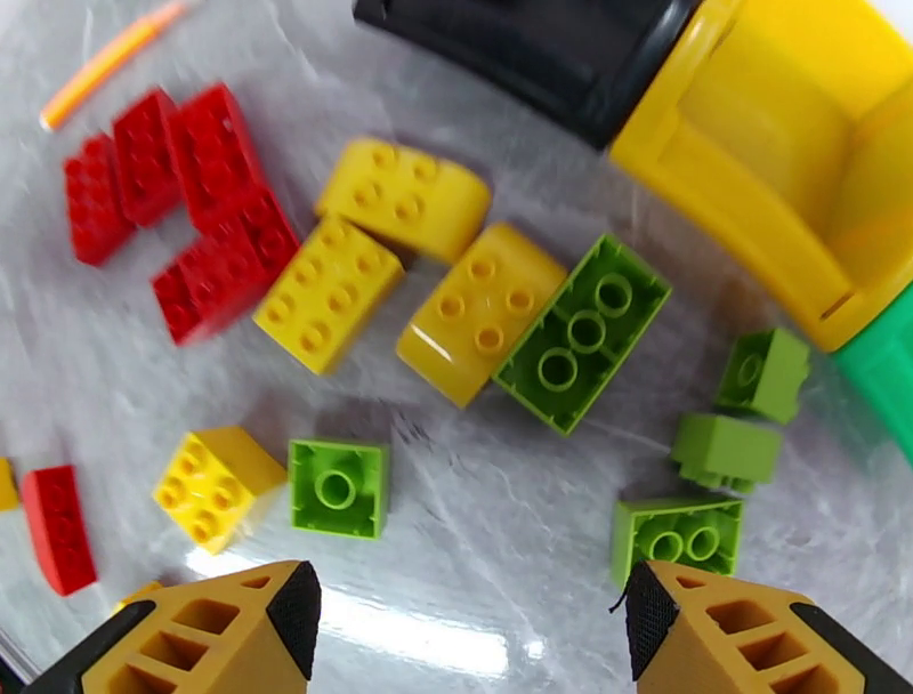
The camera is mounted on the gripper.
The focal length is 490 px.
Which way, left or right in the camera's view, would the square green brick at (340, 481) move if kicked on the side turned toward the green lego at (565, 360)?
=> Left
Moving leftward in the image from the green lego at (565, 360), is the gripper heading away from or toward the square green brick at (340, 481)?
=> Toward
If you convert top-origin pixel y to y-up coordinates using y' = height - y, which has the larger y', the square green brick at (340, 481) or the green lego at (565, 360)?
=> The green lego
